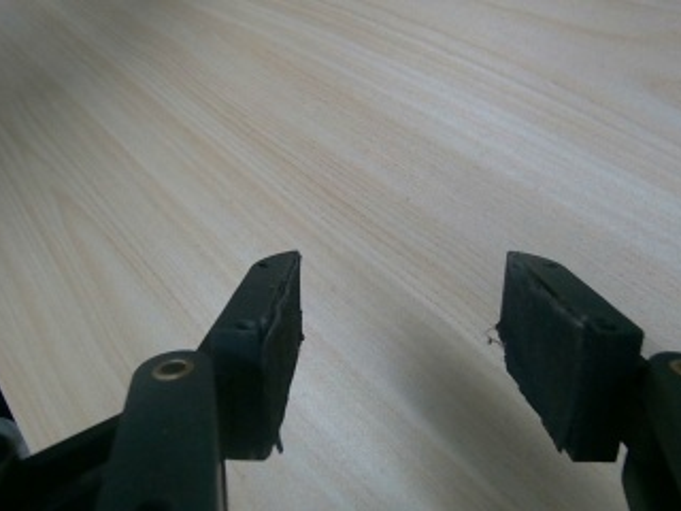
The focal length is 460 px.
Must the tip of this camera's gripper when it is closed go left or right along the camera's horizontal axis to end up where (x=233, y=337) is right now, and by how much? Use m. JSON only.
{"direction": "left", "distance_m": 0.030}

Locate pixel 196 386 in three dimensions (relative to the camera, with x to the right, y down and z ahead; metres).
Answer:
(-0.020, 0.018, 0.064)

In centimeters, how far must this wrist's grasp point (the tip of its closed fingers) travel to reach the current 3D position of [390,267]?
4.4

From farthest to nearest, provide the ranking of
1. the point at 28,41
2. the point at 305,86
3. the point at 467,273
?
1. the point at 28,41
2. the point at 305,86
3. the point at 467,273

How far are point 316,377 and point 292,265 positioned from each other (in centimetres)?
6.4

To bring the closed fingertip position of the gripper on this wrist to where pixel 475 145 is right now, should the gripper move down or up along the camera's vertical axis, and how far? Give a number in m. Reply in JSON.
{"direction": "up", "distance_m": 0.045}

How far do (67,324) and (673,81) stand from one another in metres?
0.244

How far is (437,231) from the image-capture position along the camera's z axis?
15.5 centimetres

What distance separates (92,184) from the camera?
0.741 ft

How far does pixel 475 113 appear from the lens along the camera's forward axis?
167 millimetres

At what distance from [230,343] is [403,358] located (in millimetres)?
82

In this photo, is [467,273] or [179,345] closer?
[467,273]

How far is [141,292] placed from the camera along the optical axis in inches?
7.48

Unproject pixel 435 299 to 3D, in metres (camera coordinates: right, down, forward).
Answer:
(0.030, 0.014, 0.146)

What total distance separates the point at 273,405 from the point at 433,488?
0.240 feet

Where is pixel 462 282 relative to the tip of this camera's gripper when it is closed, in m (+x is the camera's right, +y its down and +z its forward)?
(0.025, 0.002, 0.034)

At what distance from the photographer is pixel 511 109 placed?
0.162 m

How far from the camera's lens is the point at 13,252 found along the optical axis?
22.7cm

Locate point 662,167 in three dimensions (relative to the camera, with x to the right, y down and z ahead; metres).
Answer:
(0.099, -0.027, 0.137)

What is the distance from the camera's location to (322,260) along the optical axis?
0.545 feet

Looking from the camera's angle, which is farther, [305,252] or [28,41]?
[28,41]

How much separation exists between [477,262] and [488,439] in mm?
53

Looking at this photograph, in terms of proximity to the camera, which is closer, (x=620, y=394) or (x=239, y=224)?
(x=620, y=394)

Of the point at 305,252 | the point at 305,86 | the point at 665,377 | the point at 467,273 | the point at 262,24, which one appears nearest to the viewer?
the point at 665,377

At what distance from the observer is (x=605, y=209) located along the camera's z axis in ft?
0.453

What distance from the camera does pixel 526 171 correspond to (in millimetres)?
152

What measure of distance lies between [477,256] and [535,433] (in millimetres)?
54
